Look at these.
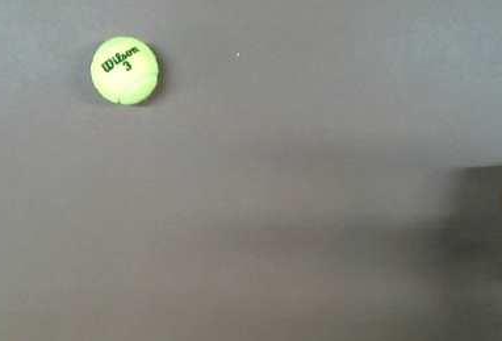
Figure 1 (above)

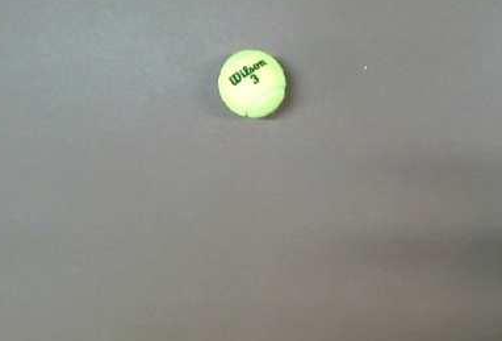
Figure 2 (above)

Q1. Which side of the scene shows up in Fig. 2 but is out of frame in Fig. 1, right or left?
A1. left

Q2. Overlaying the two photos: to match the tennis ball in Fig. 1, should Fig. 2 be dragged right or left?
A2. left

